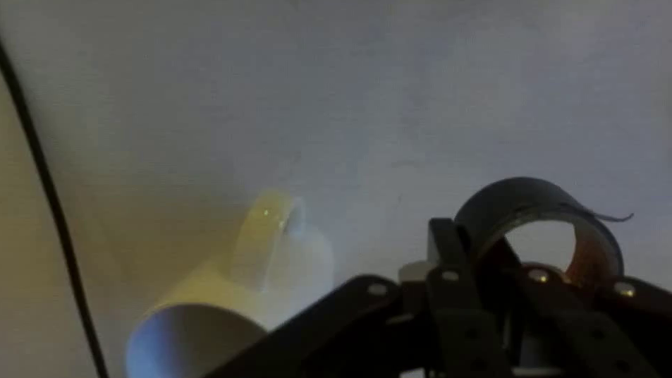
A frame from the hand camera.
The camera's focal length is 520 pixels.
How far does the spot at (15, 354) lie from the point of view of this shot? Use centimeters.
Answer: The depth is 42.0cm.
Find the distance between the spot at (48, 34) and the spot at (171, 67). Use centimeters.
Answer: approx 7.6cm
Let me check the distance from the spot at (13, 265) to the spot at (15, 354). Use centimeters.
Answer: That's roughly 8.5cm.
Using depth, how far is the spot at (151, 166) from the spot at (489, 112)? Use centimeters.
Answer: Estimated: 20.3cm.
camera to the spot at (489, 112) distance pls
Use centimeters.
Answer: The depth is 26.1cm.
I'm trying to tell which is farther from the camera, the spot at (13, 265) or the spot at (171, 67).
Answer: It's the spot at (13, 265).
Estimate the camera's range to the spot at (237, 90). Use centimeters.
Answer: Roughly 29.0cm.
